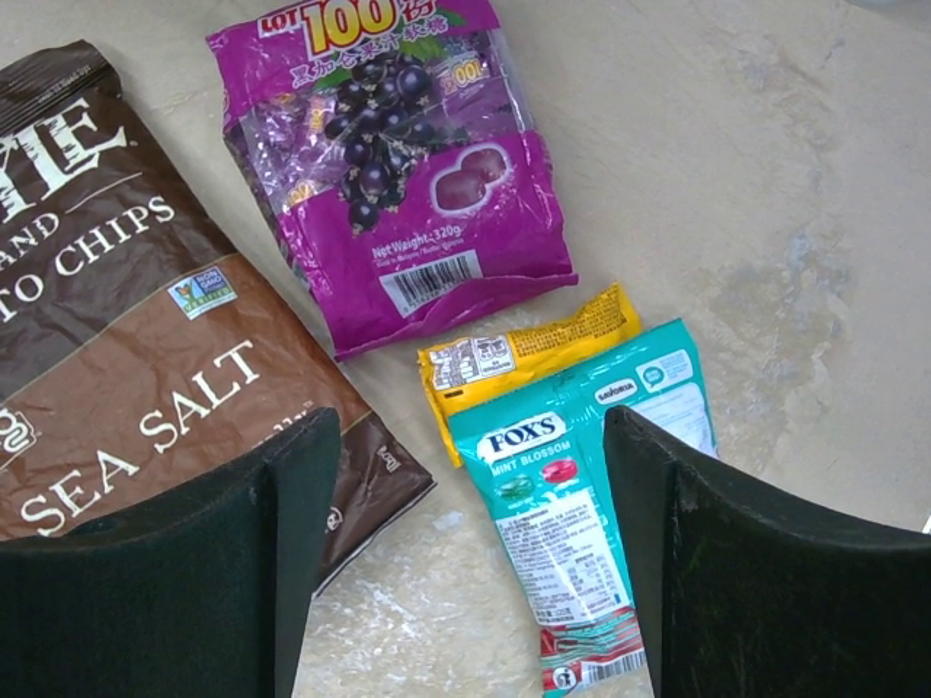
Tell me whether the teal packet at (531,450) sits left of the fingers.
No.
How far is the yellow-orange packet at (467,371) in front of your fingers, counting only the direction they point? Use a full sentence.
The forward distance from the fingertips along the gripper's axis to the yellow-orange packet at (467,371) is 9.1 cm.
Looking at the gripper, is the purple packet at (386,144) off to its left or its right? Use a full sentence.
Relative to the gripper, the purple packet at (386,144) is on the left.
